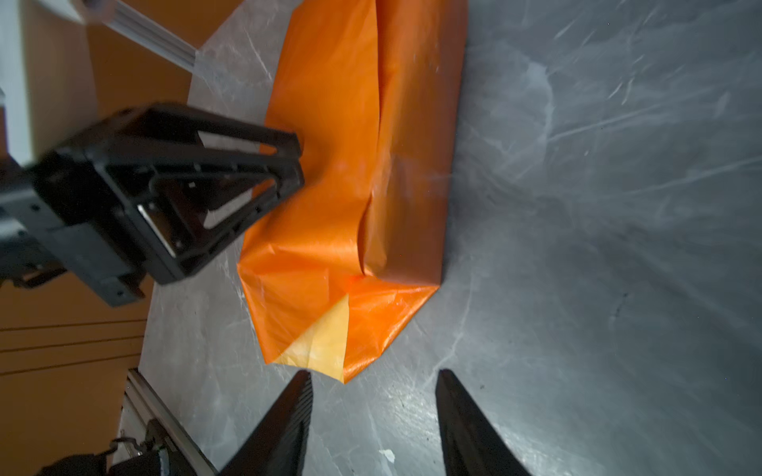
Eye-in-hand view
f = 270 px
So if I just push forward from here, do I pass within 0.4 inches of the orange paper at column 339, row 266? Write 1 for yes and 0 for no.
0
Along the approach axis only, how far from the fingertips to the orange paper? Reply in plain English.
Along where the gripper points, the separation between its tips and the orange paper is 2.4 inches.
